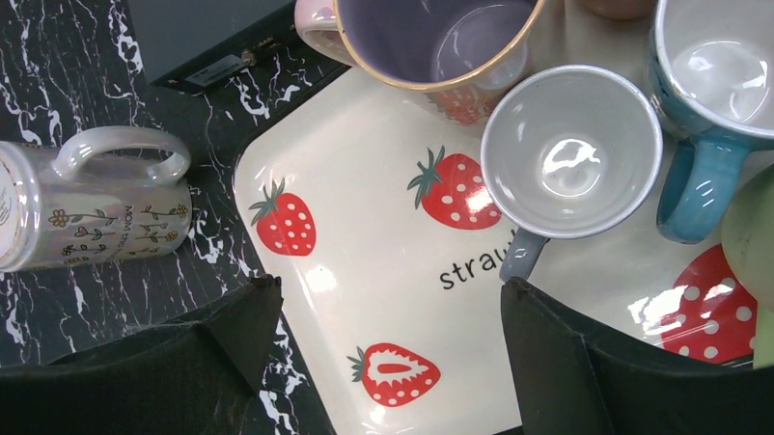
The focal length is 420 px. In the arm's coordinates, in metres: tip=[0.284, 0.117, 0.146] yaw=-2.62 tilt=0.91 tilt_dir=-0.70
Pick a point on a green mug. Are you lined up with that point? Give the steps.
Green mug: pixel (771, 217)
Going straight down, the gripper lands at: (476, 256)
Error right in the image ≈ 0.124 m
Error up in the image ≈ 0.023 m
Image right, in the arm's axes = (cos(yaw), sin(yaw)) = (cos(-2.62), sin(-2.62)) = (-0.867, -0.498)
Image up, in the arm's axes = (-sin(yaw), cos(yaw)) = (0.498, -0.867)
Move = error right × image right + error up × image up = 0.124 × (-0.867, -0.498) + 0.023 × (0.498, -0.867) = (-0.096, -0.082) m
New position = tip + move = (0.284, 0.117) + (-0.096, -0.082) = (0.188, 0.035) m
Distance to move = √((-0.096)² + (-0.082)²) = 0.126 m
Lined up (within 0.02 m)? 0.126 ≥ 0.02, so no
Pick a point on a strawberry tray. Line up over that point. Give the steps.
Strawberry tray: pixel (382, 241)
Going straight down, the gripper lands at: (476, 256)
Error right in the image ≈ -0.067 m
Error up in the image ≈ 0.008 m
Image right, in the arm's axes = (cos(yaw), sin(yaw)) = (cos(-2.62), sin(-2.62)) = (-0.867, -0.498)
Image up, in the arm's axes = (-sin(yaw), cos(yaw)) = (0.498, -0.867)
Move = error right × image right + error up × image up = -0.067 × (-0.867, -0.498) + 0.008 × (0.498, -0.867) = (0.062, 0.026) m
New position = tip + move = (0.284, 0.117) + (0.062, 0.026) = (0.346, 0.143) m
Distance to move = √(0.062² + 0.026²) = 0.067 m
Lined up to begin with (within 0.02 m)? 0.067 ≥ 0.02, so no
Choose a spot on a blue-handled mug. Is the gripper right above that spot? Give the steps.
Blue-handled mug: pixel (732, 72)
Going straight down, the gripper lands at: (476, 256)
Error right in the image ≈ 0.134 m
Error up in the image ≈ 0.097 m
Image right, in the arm's axes = (cos(yaw), sin(yaw)) = (cos(-2.62), sin(-2.62)) = (-0.867, -0.498)
Image up, in the arm's axes = (-sin(yaw), cos(yaw)) = (0.498, -0.867)
Move = error right × image right + error up × image up = 0.134 × (-0.867, -0.498) + 0.097 × (0.498, -0.867) = (-0.068, -0.151) m
New position = tip + move = (0.284, 0.117) + (-0.068, -0.151) = (0.216, -0.034) m
Distance to move = √((-0.068)² + (-0.151)²) = 0.166 m
Lined up (within 0.02 m)? 0.166 ≥ 0.02, so no
